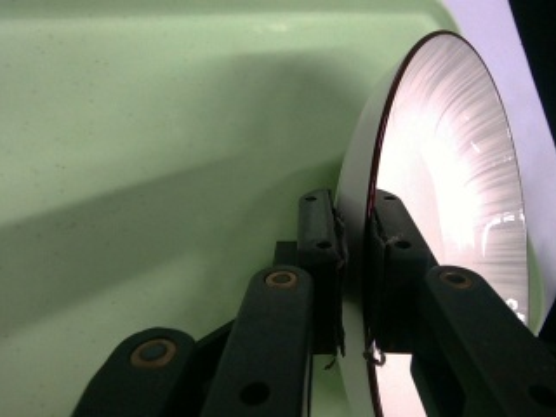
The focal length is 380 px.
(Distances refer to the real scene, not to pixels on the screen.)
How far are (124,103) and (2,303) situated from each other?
2.68 inches

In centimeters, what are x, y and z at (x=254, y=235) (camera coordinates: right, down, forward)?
(-0.9, 1.1, 15.2)

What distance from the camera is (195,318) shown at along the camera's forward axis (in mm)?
132

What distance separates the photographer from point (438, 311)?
6.2 cm

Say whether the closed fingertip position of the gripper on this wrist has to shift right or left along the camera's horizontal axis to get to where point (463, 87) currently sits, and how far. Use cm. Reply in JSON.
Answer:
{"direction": "right", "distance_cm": 6.5}

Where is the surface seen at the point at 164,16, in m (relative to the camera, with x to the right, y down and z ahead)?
(-0.042, -0.071, 0.142)

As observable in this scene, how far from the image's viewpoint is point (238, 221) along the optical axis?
14.9 cm

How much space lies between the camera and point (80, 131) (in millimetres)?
121

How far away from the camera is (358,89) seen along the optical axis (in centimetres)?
20.9

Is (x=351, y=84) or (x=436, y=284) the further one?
(x=351, y=84)

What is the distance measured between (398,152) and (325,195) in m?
0.072

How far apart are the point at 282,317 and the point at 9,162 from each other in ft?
0.304

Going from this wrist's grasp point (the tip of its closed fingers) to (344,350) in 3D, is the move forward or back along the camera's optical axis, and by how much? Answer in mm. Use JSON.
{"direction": "back", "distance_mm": 24}

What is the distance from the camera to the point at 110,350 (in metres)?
0.116

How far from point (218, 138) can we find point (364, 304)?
0.092 metres

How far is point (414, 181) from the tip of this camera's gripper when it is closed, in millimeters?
86

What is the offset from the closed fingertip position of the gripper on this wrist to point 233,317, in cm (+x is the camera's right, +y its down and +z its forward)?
(-3.6, 3.3, 2.9)

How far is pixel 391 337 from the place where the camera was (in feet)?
0.262

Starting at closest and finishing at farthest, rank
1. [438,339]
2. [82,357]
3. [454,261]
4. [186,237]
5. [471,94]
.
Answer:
1. [438,339]
2. [82,357]
3. [186,237]
4. [471,94]
5. [454,261]

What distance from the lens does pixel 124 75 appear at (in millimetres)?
131

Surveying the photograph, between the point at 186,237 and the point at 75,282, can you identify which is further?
the point at 186,237

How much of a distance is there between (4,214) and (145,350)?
7.3 cm

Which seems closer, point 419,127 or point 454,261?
point 419,127

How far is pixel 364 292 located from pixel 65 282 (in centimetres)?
8.4

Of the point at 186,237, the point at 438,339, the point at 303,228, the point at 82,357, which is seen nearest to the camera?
the point at 438,339

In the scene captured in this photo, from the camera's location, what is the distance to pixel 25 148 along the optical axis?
0.112 m

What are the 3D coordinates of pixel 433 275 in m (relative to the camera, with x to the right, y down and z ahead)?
(0.030, 0.013, 0.070)
